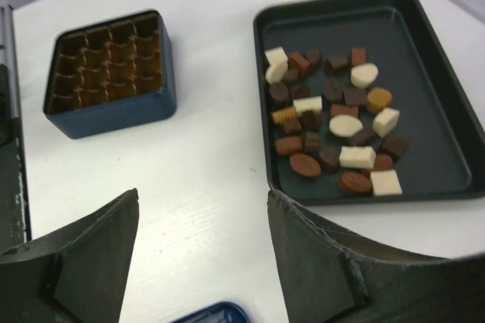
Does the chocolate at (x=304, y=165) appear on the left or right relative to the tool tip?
right
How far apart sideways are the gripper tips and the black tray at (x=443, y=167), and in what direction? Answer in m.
0.276 to the right
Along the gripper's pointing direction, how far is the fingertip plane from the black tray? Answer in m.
0.124
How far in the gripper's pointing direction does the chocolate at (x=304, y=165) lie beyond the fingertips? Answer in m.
0.135
